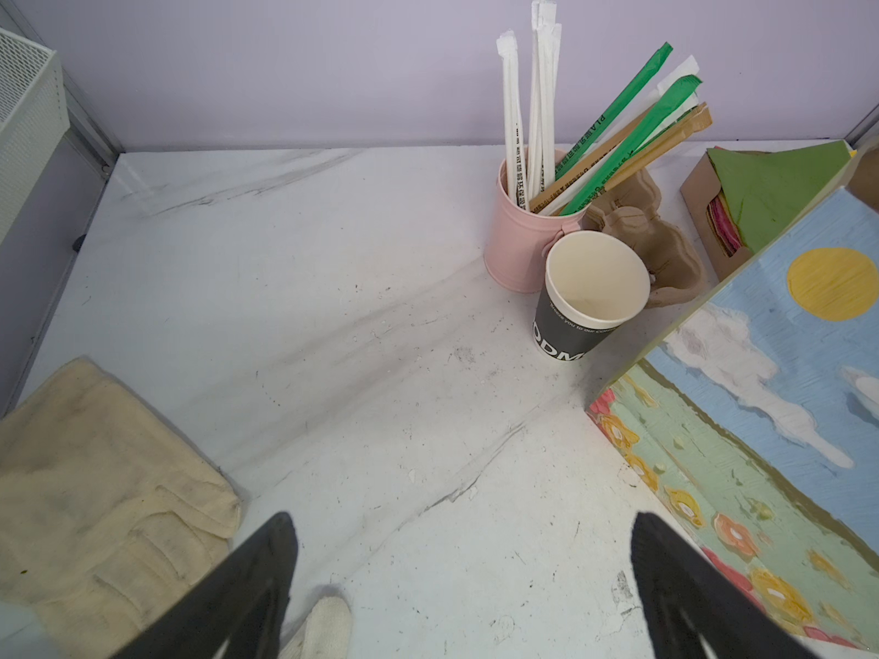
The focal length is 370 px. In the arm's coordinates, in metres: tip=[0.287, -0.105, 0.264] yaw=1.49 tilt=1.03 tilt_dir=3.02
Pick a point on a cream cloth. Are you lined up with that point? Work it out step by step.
Cream cloth: at (96, 518)
Going straight down, the gripper lands at: (443, 562)
Offset right in the image ≈ -0.272 m
Offset up in the image ≈ 0.028 m
Image right, in the arm's axes = (cos(yaw), sin(yaw)) = (cos(1.49), sin(1.49)) = (0.081, 0.997)
Image up, in the arm's axes = (-sin(yaw), cos(yaw)) = (-0.997, 0.081)
Move = offset right × image right + offset up × image up = -0.272 × (0.081, 0.997) + 0.028 × (-0.997, 0.081) = (-0.050, -0.269) m
Goal = tip + move = (0.287, -0.105) + (-0.050, -0.269) = (0.237, -0.374) m
Distance to move = √((-0.050)² + (-0.269)²) = 0.274 m
Lined up (within 0.02 m)? 0.274 ≥ 0.02, so no
